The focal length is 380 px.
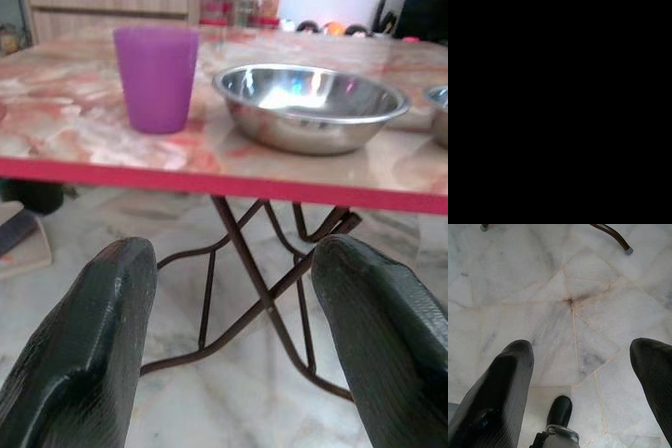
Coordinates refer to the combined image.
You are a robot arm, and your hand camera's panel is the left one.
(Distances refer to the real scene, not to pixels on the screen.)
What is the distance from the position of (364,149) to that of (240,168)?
123 millimetres

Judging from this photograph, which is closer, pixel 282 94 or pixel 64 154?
pixel 64 154

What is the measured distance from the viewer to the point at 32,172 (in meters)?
0.284

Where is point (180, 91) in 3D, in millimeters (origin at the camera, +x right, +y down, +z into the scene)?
(-36, -110, 318)

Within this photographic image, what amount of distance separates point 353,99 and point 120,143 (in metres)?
0.229

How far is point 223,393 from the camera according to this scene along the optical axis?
0.924 metres

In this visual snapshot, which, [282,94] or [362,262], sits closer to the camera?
[362,262]

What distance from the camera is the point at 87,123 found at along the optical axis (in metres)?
0.349

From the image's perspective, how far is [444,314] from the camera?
0.206ft

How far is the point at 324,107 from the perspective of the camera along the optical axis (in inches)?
15.46

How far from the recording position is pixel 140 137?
330mm

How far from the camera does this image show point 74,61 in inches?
22.04

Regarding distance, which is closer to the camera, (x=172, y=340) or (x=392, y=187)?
(x=392, y=187)

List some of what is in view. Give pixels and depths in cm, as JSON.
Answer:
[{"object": "large bowl", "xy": [309, 104], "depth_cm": 39.5}, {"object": "cup", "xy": [156, 77], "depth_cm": 30.2}]

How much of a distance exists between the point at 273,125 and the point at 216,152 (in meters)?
0.051

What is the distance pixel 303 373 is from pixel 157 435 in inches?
13.55

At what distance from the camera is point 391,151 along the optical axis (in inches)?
13.42

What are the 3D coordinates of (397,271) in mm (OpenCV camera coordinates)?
(33, 9, 74)
